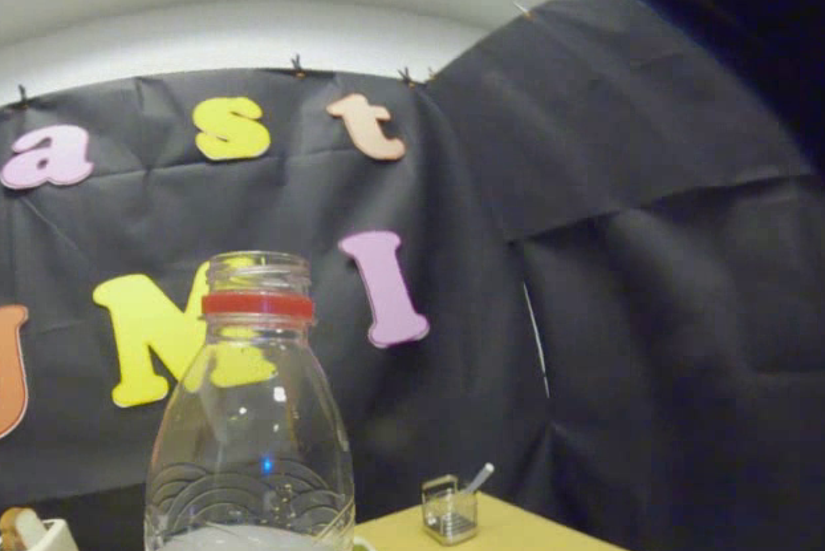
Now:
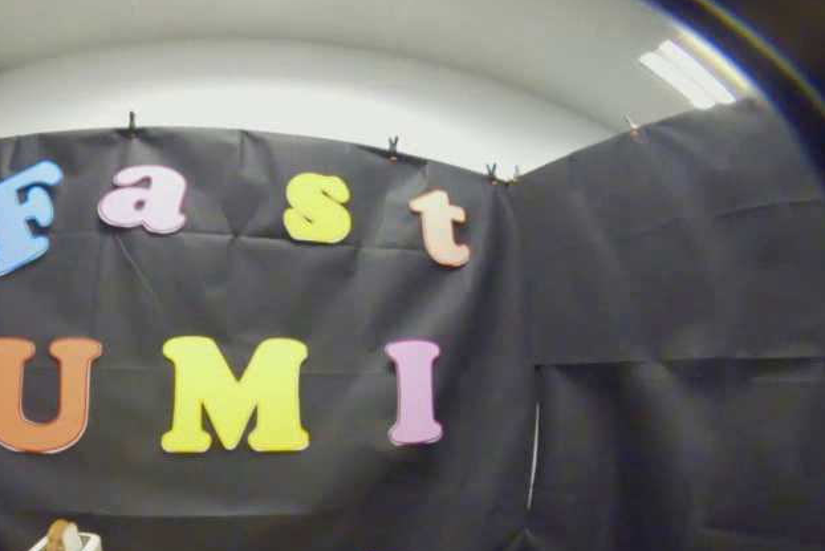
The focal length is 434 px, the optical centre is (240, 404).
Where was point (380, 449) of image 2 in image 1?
[363, 356]
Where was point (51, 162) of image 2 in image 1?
out of view
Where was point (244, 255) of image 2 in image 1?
[162, 186]
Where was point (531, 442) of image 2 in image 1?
[529, 330]
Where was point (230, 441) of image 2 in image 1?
[189, 381]
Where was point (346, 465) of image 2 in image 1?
[330, 382]
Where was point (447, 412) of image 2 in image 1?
[427, 303]
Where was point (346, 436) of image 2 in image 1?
[321, 348]
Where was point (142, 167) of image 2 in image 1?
[40, 131]
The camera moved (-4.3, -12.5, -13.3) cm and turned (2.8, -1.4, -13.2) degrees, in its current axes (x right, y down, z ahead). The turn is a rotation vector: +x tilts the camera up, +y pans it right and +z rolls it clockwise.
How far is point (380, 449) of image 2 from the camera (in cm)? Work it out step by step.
Same point in image 1: (363, 356)
Lens distortion: too large to triangulate
Estimated depth ≈ 101.7 cm
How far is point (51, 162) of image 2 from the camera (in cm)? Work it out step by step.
Same point in image 1: out of view, so can't triangulate
Estimated depth ≈ 93.4 cm
